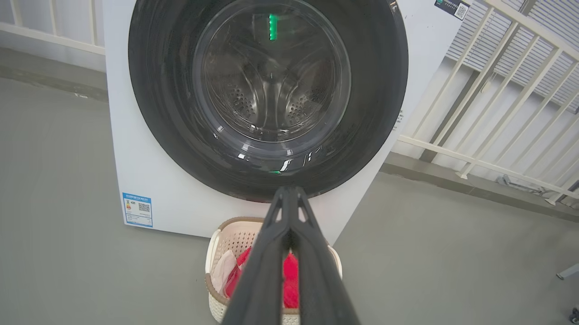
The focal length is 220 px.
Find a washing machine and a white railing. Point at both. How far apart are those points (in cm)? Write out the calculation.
Washing machine: at (266, 88), depth: about 45.8 cm
White railing: at (51, 37), depth: about 95.8 cm
Difference in the image plane: about 114.0 cm
Depth difference = 95.8 - 45.8 = 50.0 cm
Distance = sqrt(difference in the image plane^2 + depth difference^2) = sqrt(114.0^2 + 50.0^2) = 124.5 cm
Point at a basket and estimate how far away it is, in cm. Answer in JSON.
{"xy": [234, 236], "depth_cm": 55.5}
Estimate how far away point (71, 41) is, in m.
0.982
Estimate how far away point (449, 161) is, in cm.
159.4
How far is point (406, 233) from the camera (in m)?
0.920
